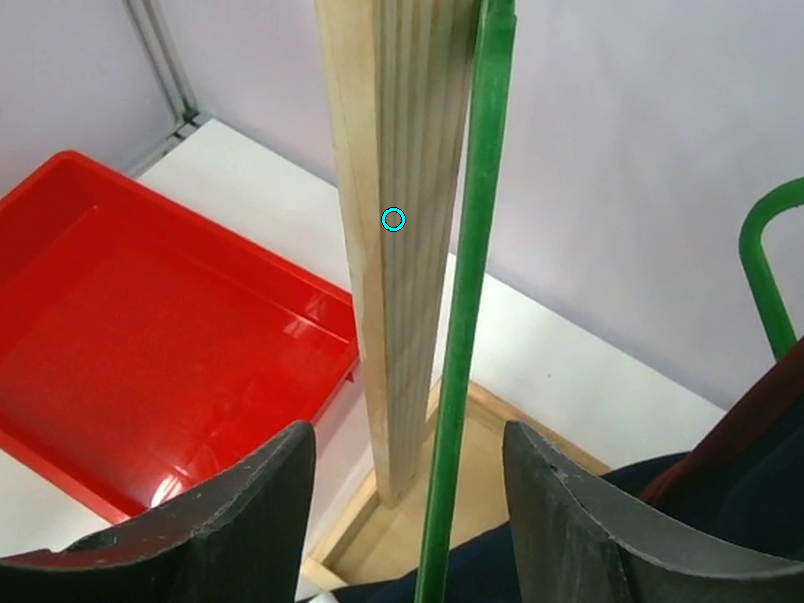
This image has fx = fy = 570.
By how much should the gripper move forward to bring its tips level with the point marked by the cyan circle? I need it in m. 0.064
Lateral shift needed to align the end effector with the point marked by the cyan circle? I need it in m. 0.005 left
